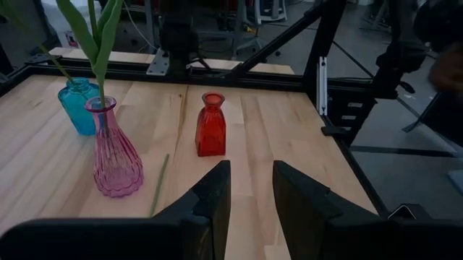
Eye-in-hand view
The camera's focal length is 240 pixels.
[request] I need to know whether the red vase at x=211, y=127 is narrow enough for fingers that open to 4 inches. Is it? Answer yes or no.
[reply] Yes.
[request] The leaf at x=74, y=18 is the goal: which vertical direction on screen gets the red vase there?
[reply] Up.
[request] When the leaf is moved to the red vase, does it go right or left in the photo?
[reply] Right.
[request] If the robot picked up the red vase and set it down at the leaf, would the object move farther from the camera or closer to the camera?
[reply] Closer.
